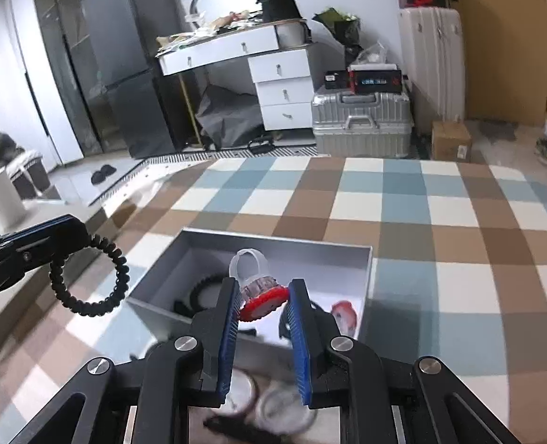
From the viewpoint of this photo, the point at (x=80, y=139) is eight feet away.
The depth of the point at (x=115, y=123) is seven feet.
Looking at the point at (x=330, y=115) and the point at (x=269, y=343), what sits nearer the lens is the point at (x=269, y=343).
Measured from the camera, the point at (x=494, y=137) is four feet away.
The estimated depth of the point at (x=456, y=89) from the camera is four feet.
